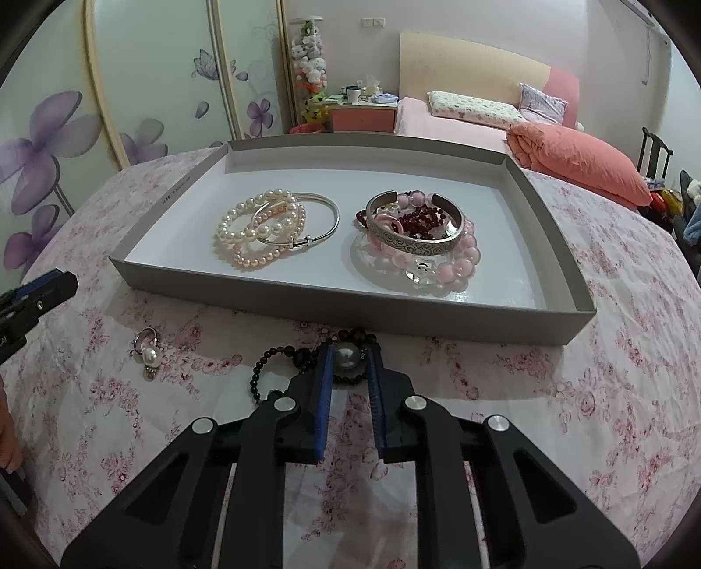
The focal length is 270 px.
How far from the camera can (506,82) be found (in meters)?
1.31

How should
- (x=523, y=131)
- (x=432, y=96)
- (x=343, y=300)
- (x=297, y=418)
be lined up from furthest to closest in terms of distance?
1. (x=432, y=96)
2. (x=523, y=131)
3. (x=343, y=300)
4. (x=297, y=418)

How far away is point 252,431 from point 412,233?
160 millimetres

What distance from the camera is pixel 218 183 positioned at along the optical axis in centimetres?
26.5

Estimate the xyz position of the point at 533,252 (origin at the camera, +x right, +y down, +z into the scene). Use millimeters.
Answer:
(141, -25, 173)

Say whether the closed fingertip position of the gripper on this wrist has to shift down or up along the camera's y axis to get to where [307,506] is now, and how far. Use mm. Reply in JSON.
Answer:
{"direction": "down", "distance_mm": 58}

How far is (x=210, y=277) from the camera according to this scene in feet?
0.42

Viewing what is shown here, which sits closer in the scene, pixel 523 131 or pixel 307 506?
pixel 307 506

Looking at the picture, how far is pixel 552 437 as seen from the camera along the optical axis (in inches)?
3.64

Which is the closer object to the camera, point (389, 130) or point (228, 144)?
point (228, 144)

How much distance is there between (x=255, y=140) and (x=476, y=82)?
2.01 metres

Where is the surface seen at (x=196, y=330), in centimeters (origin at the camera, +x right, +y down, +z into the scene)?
(-9.5, 2.9, 14.5)

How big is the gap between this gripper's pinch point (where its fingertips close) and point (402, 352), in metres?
0.03

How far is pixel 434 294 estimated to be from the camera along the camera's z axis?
0.503ft

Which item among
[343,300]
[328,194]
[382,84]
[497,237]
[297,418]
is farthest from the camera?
[382,84]

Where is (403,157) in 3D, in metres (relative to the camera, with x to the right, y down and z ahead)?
(0.055, -0.131, 0.255)

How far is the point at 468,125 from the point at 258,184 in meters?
1.50

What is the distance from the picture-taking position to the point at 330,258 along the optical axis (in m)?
0.18

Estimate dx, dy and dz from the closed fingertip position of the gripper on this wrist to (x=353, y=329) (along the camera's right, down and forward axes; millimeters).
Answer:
(1, -13, 9)

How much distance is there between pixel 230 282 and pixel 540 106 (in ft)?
7.37

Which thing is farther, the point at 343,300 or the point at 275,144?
the point at 275,144

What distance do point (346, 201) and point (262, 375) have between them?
155 millimetres

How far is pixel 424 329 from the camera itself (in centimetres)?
13.0

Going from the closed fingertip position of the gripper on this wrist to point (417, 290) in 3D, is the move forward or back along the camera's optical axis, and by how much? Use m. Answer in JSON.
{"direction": "forward", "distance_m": 0.027}

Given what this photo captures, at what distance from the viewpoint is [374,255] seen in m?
0.18

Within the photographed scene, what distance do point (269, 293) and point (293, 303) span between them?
1.3 centimetres

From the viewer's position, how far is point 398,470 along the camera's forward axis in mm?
95
